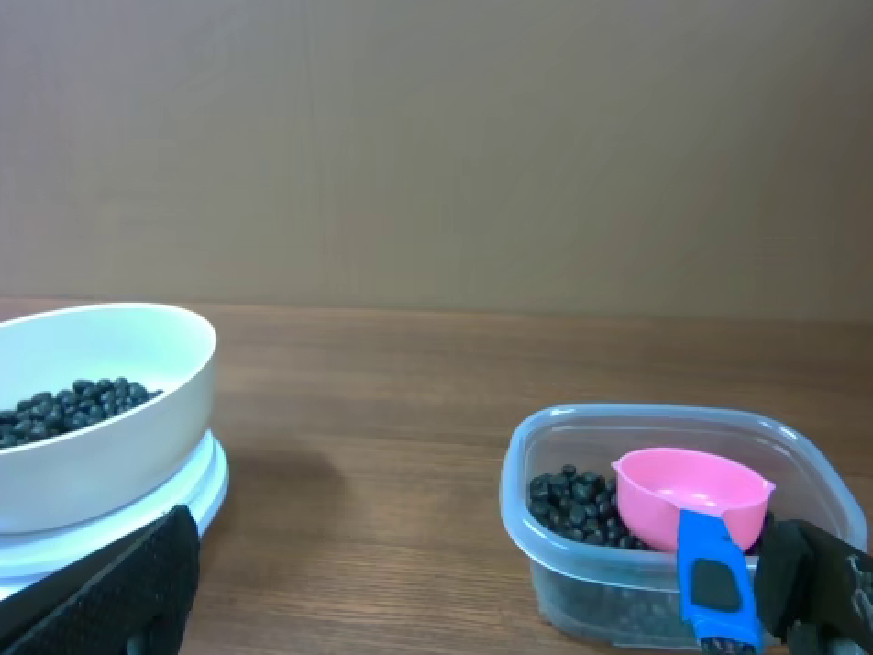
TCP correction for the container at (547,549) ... right by 24 mm; down by 113 mm
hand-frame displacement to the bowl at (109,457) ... left by 179 mm; down by 99 mm; forward by 154 mm
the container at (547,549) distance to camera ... 244 mm
